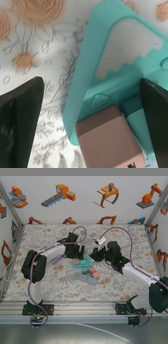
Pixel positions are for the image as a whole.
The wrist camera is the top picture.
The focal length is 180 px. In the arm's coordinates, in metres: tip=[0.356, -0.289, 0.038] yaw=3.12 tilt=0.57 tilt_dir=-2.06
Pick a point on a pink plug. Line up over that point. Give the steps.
Pink plug: pixel (107, 143)
Where the gripper would land: (90, 81)
Gap right in the image: about 0.002 m
Gap up in the image: about -0.029 m
Image right, in the arm's axes = (cos(yaw), sin(yaw)) = (cos(3.12), sin(3.12)) = (-1.000, 0.022)
Image up, in the arm's axes = (-sin(yaw), cos(yaw)) = (-0.022, -1.000)
Move = gap right * image right + gap up * image up = 0.002 * (-1.000, 0.022) + (-0.029) * (-0.022, -1.000) = (-0.001, 0.029) m
Target = tip + move = (0.356, -0.289) + (-0.001, 0.029) = (0.355, -0.260) m
Length of the move = sqrt((-0.001)^2 + 0.029^2) = 0.029 m
Lined up to begin with (within 0.02 m)? 0.029 >= 0.02, so no
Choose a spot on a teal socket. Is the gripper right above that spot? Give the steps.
Teal socket: pixel (128, 53)
Where the gripper would land: (90, 81)
Gap right in the image: about 0.022 m
Gap up in the image: about 0.029 m
Image right, in the arm's axes = (cos(yaw), sin(yaw)) = (cos(3.12), sin(3.12)) = (-1.000, 0.022)
Image up, in the arm's axes = (-sin(yaw), cos(yaw)) = (-0.022, -1.000)
Move = gap right * image right + gap up * image up = 0.022 * (-1.000, 0.022) + 0.029 * (-0.022, -1.000) = (-0.023, -0.029) m
Target = tip + move = (0.356, -0.289) + (-0.023, -0.029) = (0.333, -0.318) m
Length of the move = sqrt((-0.023)^2 + (-0.029)^2) = 0.037 m
Lined up (within 0.02 m)? 0.037 >= 0.02, so no
